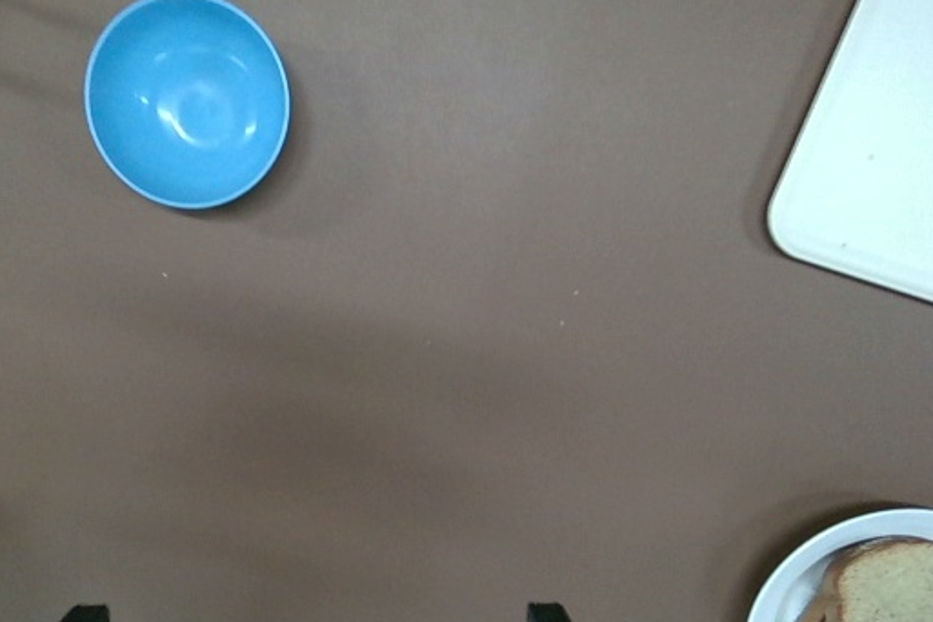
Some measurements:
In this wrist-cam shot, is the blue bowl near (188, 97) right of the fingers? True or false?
False
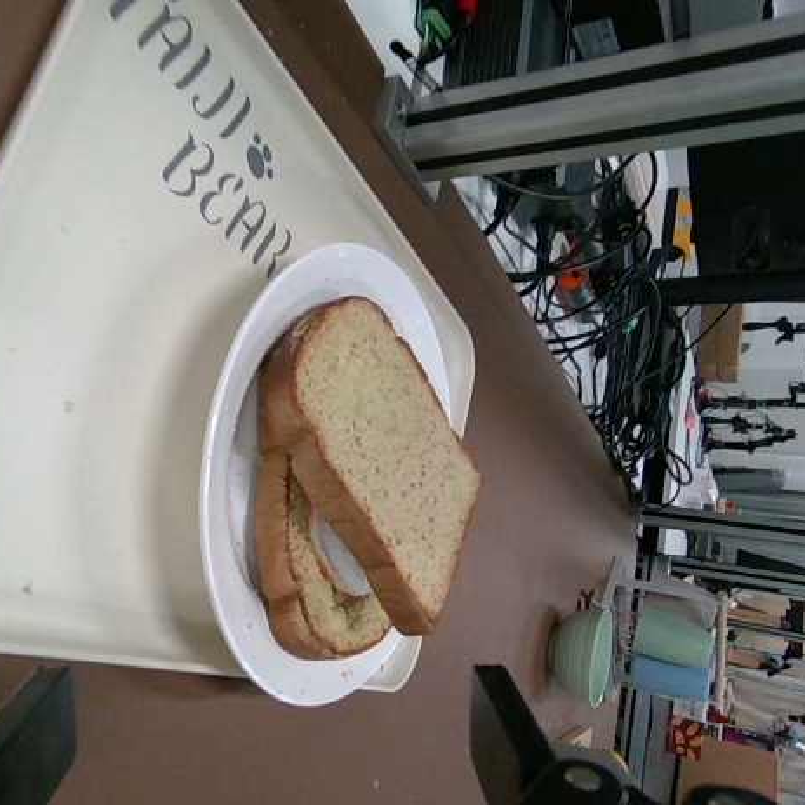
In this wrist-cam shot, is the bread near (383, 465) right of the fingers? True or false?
True
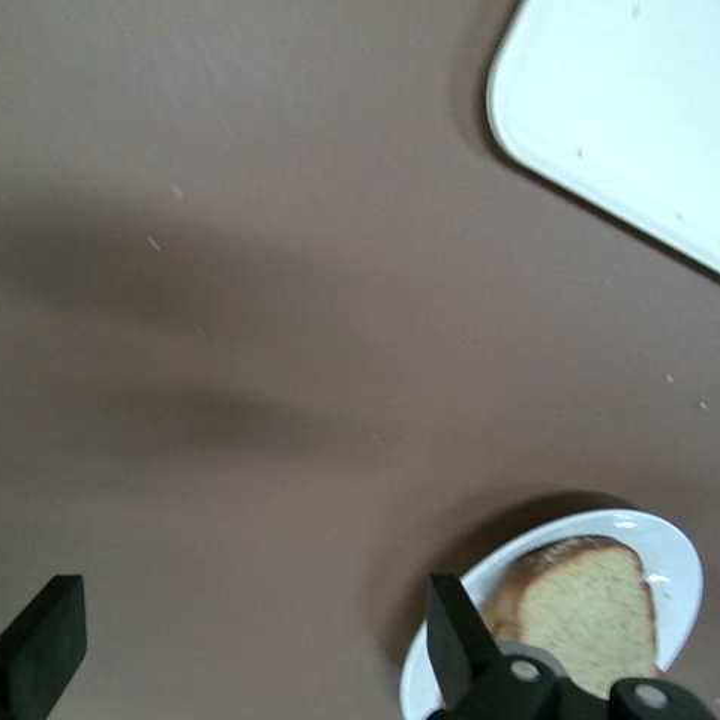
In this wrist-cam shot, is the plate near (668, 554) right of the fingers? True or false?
True
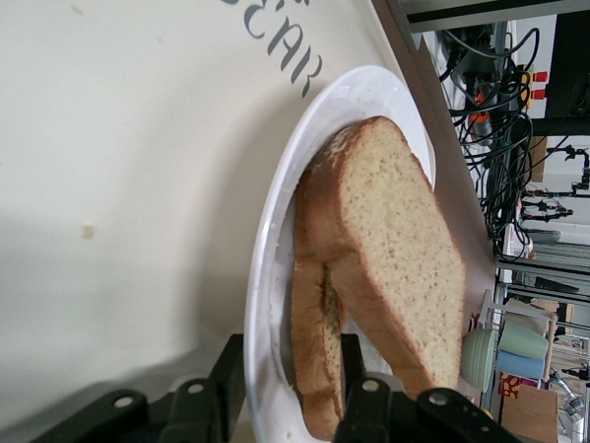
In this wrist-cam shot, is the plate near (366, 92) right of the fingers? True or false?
True
